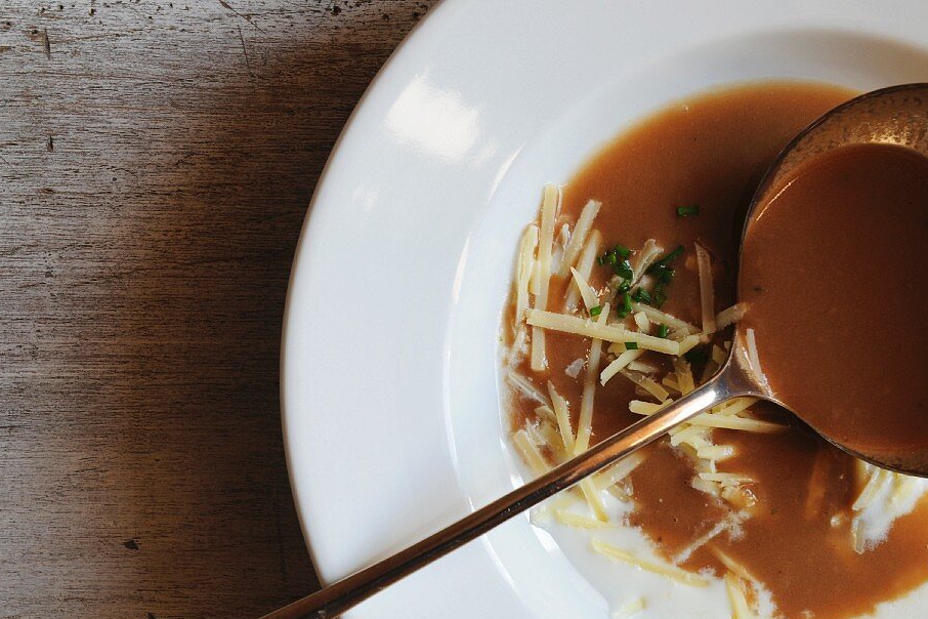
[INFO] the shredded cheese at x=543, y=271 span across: 0.3 cm
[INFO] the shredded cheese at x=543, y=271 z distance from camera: 22.3 cm
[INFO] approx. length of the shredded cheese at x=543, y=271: 4.2 cm
